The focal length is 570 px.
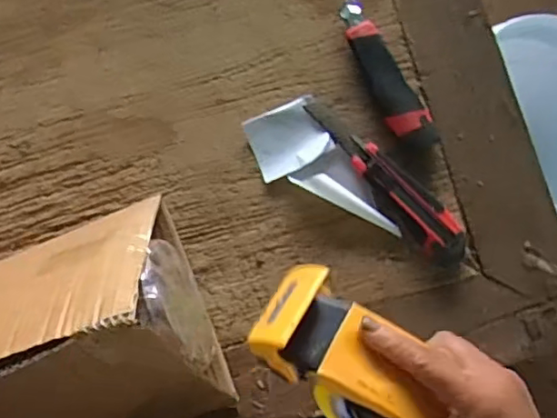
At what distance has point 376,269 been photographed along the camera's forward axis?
552mm

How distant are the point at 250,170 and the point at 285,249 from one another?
0.087m

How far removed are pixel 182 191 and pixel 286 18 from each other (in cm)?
20.5

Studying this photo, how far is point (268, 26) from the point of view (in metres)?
0.579

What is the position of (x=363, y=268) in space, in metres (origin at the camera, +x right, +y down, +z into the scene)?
(0.083, 0.058, 0.555)

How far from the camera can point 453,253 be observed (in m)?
0.530

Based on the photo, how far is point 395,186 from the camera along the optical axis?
1.802 ft

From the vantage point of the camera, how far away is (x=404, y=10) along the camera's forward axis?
0.566 metres

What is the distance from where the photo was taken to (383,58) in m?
0.550

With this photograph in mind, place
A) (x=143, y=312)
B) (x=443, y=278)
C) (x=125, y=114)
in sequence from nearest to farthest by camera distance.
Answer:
(x=143, y=312)
(x=443, y=278)
(x=125, y=114)

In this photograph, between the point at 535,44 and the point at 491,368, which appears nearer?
the point at 491,368

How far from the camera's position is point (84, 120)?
598 mm

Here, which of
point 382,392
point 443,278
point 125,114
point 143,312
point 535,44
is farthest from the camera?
point 535,44

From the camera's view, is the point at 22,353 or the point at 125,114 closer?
the point at 22,353

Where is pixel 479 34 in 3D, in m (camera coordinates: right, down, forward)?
(0.195, -0.170, 0.549)

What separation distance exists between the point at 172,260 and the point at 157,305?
0.066 metres

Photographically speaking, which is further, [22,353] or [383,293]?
[383,293]

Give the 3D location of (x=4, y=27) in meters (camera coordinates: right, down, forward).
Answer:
(-0.292, -0.193, 0.608)

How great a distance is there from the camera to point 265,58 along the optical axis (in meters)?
0.579

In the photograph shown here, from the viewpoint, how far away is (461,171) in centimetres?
54.9

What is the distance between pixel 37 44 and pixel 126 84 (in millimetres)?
108

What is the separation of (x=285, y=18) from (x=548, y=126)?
1.550 ft

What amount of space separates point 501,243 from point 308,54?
26.3 centimetres
